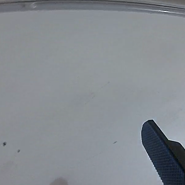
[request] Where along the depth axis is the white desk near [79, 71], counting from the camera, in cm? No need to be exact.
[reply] 23 cm.
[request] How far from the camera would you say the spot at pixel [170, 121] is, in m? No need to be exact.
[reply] 0.20 m.
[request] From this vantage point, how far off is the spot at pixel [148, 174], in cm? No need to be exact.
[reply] 16 cm.
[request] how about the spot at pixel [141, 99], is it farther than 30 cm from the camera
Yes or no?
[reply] No.
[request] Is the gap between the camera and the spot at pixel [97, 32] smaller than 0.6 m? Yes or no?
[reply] Yes.
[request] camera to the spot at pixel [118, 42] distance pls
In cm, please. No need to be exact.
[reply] 28 cm.
